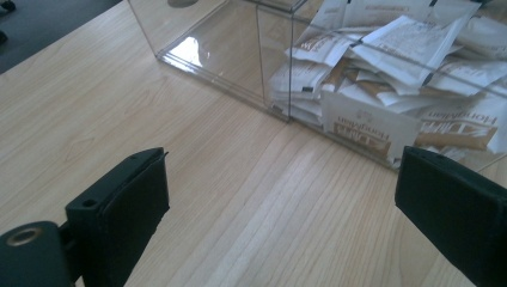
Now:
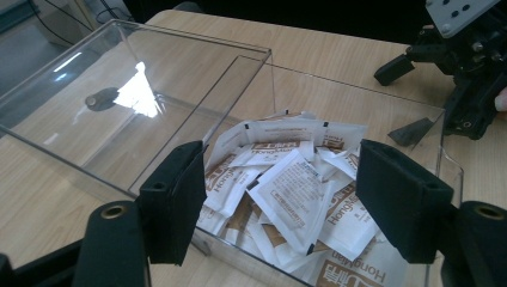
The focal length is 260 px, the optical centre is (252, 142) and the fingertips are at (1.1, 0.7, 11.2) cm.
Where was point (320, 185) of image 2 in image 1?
[439, 31]
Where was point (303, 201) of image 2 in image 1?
[416, 48]
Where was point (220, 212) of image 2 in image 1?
[321, 64]
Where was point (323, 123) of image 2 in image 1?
[430, 2]
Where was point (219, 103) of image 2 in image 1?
out of view
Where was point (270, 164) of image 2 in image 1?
[374, 30]
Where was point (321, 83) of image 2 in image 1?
out of view
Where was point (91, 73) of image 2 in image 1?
out of view
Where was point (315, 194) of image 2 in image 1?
[431, 40]
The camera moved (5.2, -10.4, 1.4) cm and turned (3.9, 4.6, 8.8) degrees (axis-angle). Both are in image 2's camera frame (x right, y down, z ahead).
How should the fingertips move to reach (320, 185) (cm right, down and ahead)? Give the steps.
Same point in image 1: (439, 31)
Lens distortion: small
With the camera's turn undone = (439, 31) rotated by (-3.9, -4.6, -8.8) degrees = (388, 33)
Parallax in y = 33 - 185 = -152 px
Pixels from centre = 33 - 142 = -109 px
Depth = (focal length × move down - pixels from centre × move ahead) / parallax = (260 × (-10.4) - (-109) × 1.4) / (-152) = (-2704 - (-152.6)) / (-152) = -2551.4 / (-152) = 16.8 cm
Right of the camera = (x - centre x) × depth / focal length = (320 - 252) × 16.8 / 260 = 4.4 cm
Down from the camera = (y - centre y) × depth / focal length = (185 - 142) × 16.8 / 260 = 2.8 cm
From the fingertips = (right, down, depth) - fingertips = (4.4, 2.8, 16.8) - (1.1, 0.7, 11.2) = (3.3, 2.1, 5.6) cm
Would the fingertips close on that exact spot? no
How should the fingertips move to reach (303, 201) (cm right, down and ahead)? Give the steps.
Same point in image 1: (416, 48)
Lens distortion: small
With the camera's turn undone = (416, 48) rotated by (-3.9, -4.6, -8.8) degrees = (371, 50)
Parallax in y = 50 - 201 = -151 px
Pixels from centre = 50 - 142 = -92 px
Depth = (focal length × move down - pixels from centre × move ahead) / parallax = (260 × (-10.4) - (-92) × 1.4) / (-151) = (-2704 - (-128.8)) / (-151) = -2575.2 / (-151) = 17.1 cm
Right of the camera = (x - centre x) × depth / focal length = (303 - 252) × 17.1 / 260 = 3.4 cm
Down from the camera = (y - centre y) × depth / focal length = (201 - 142) × 17.1 / 260 = 3.9 cm
From the fingertips = (right, down, depth) - fingertips = (3.4, 3.9, 17.1) - (1.1, 0.7, 11.2) = (2.3, 3.2, 5.9) cm
Would the fingertips close on that exact spot? no
